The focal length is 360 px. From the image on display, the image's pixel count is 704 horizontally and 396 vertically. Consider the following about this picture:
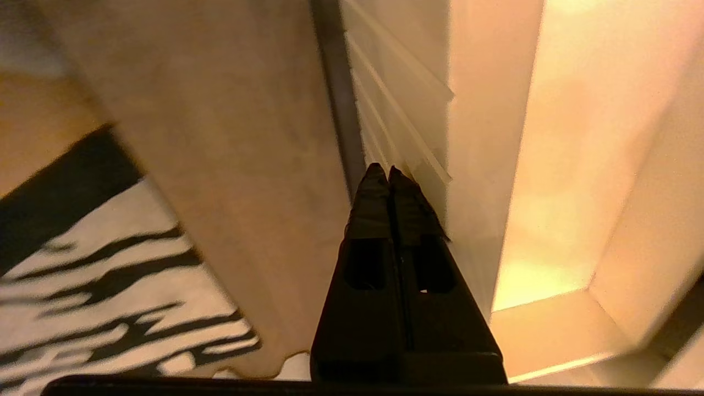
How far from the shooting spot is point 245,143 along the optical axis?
507 millimetres

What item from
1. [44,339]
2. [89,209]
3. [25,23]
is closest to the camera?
[25,23]

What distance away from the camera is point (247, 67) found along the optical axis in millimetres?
446

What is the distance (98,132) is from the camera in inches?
17.65

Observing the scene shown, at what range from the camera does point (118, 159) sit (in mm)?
475

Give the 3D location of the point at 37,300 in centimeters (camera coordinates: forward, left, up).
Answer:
(57.1, 51.9, -16.4)

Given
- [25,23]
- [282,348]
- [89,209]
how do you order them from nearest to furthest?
1. [25,23]
2. [89,209]
3. [282,348]

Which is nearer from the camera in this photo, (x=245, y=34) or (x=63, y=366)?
(x=245, y=34)

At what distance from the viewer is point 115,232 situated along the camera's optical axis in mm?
537

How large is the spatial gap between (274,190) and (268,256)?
14.9 cm

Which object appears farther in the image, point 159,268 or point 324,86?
point 159,268

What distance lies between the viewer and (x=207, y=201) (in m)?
0.548

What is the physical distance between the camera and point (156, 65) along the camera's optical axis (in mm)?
419

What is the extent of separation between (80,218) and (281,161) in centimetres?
30.3

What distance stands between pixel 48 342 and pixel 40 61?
1.701 ft

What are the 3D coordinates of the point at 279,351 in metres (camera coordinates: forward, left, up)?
(0.834, 0.179, -0.358)

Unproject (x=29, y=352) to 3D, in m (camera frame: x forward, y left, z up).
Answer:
(0.634, 0.590, -0.277)

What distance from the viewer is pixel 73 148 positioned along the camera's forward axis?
451 mm

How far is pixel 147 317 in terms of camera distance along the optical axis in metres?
0.656

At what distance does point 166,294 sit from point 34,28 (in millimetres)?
440

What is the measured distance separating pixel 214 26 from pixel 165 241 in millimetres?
344

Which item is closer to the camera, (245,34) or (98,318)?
(245,34)

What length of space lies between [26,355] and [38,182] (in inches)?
15.30
